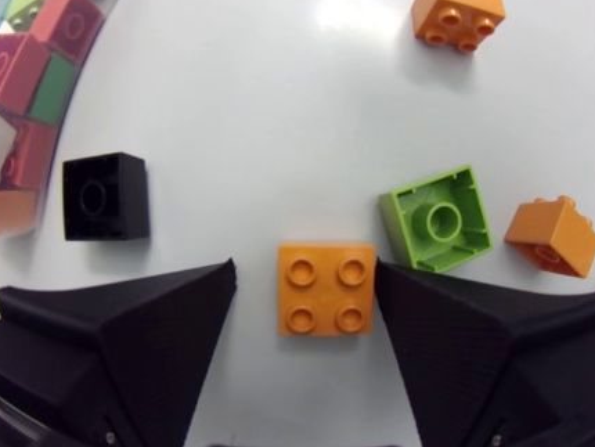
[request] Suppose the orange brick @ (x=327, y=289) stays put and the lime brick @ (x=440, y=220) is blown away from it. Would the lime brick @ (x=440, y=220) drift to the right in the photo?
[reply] yes
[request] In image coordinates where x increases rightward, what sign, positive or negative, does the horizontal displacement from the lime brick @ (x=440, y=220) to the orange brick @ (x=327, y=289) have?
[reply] negative
